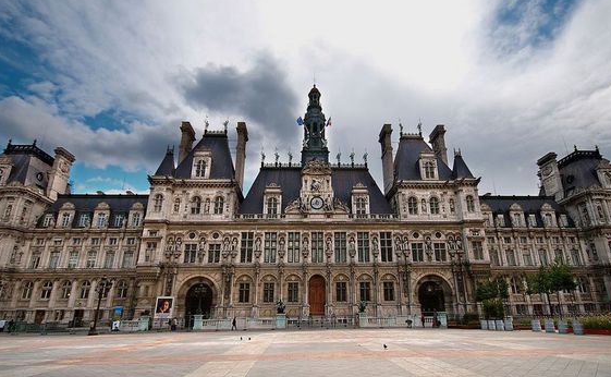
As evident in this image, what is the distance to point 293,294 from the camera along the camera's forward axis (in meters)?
42.4

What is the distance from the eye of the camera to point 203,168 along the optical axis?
4790cm

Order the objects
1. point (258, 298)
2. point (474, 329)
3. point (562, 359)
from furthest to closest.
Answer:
point (258, 298) → point (474, 329) → point (562, 359)

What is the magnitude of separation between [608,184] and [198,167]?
192 feet

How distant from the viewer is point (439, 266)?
44.1 meters

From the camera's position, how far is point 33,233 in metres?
47.9

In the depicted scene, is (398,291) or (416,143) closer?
(398,291)

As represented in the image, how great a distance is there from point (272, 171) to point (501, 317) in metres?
32.6

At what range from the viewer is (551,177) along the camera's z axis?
58.8 metres

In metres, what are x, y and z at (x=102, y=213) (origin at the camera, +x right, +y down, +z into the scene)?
(-28.53, 3.45, 50.04)

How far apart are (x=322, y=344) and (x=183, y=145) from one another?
4029 centimetres

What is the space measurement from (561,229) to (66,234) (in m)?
68.8

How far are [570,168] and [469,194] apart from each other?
937 inches

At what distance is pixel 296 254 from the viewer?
1734 inches

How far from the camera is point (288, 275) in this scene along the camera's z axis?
141ft

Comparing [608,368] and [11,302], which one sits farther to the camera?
[11,302]

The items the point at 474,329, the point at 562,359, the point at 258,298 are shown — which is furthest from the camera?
the point at 258,298

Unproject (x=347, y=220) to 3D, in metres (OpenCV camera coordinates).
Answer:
(5.30, 4.02, 45.14)

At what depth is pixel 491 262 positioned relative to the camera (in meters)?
49.9

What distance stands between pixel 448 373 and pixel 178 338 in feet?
69.0

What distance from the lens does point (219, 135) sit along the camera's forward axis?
52.9 meters

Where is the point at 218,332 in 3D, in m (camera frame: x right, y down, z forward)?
(-7.89, 13.02, 32.60)

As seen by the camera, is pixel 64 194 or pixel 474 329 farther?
pixel 64 194
